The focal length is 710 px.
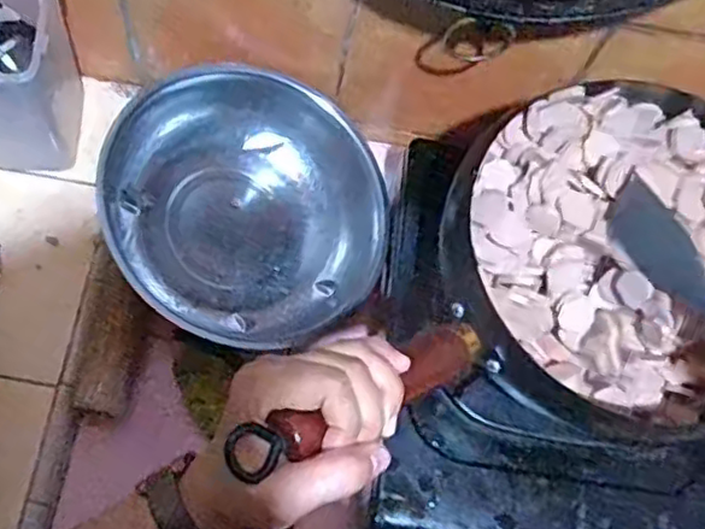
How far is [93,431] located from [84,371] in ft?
0.20

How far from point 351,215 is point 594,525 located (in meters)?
0.34

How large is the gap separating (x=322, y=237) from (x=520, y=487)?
30.0 cm

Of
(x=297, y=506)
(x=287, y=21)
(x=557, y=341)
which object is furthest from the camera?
(x=287, y=21)

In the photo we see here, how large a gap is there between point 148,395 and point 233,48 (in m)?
0.34

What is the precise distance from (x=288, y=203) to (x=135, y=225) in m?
0.16

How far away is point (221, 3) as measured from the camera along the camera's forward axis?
60.7 centimetres

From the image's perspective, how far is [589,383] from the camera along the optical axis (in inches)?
20.74

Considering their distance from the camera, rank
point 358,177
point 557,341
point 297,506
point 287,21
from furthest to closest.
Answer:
point 358,177, point 287,21, point 557,341, point 297,506

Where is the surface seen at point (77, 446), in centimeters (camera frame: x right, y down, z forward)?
(-25.3, 16.7, 62.7)

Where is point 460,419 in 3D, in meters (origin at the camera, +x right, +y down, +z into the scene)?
(0.082, 0.119, 0.556)

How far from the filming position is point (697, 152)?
551 mm

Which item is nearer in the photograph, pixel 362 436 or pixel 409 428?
pixel 362 436

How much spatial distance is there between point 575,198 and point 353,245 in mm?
236

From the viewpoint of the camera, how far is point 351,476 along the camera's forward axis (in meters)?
0.33

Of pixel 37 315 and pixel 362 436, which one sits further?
pixel 37 315

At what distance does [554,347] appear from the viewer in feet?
1.74

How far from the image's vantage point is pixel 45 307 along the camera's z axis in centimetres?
64.8

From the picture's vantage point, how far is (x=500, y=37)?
21.36 inches

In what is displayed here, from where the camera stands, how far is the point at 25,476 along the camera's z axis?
0.60 m

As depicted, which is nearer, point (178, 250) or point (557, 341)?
point (557, 341)

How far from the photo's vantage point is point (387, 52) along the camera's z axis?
25.19 inches

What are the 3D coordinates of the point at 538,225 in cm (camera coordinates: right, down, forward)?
(12.9, -2.7, 51.4)
